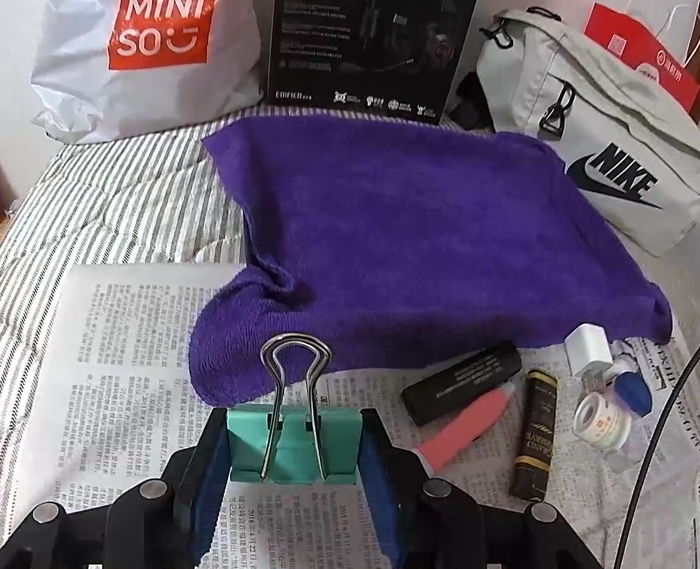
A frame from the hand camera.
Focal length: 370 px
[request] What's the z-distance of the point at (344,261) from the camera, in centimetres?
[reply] Its depth is about 23.1 cm.
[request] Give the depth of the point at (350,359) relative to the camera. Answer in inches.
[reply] That's 7.1 in.
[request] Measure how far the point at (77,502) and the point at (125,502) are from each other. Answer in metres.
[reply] Around 0.102 m, point to point.
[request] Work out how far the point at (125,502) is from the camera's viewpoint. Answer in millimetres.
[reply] It's about 56 mm away.
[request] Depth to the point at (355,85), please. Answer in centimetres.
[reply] That's 37.4 cm.
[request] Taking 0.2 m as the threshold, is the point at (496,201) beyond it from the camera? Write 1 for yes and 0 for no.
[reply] 1
